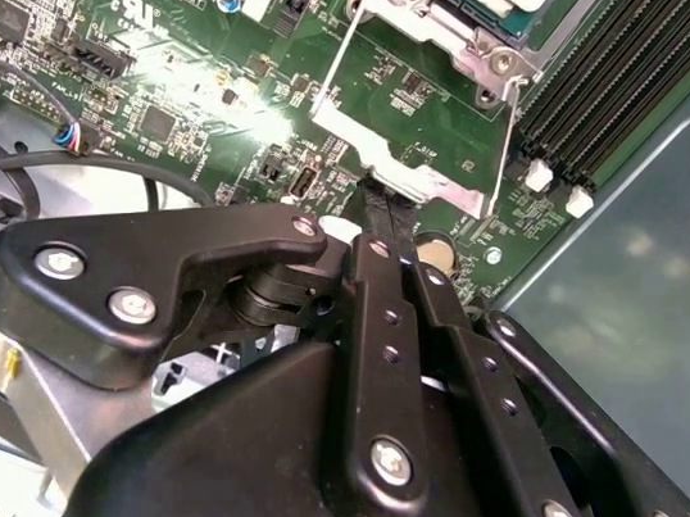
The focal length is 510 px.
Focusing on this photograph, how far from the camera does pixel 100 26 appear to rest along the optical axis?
17.4cm

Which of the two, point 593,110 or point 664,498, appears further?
point 593,110

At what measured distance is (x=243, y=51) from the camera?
179 millimetres

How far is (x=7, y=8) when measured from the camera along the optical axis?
170mm

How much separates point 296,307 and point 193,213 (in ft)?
0.104

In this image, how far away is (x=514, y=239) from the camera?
0.219 m

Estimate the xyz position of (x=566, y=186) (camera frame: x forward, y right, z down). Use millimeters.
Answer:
(187, 81, -26)

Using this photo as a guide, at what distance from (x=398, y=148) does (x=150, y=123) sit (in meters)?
0.095

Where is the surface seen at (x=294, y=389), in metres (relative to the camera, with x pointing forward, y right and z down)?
(0.077, -0.008, 0.020)

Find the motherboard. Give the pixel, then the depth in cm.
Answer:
(158, 89), 18.5 cm

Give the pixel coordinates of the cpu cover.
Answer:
(407,158)

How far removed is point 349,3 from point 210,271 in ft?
0.391

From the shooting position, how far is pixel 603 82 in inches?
7.17

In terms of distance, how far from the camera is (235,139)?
0.641ft

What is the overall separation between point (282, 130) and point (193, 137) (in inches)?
1.39

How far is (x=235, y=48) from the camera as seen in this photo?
0.584 feet

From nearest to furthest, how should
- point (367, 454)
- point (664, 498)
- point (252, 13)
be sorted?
point (367, 454)
point (664, 498)
point (252, 13)

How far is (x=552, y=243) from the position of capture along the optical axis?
0.717 feet

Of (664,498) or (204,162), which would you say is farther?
(204,162)
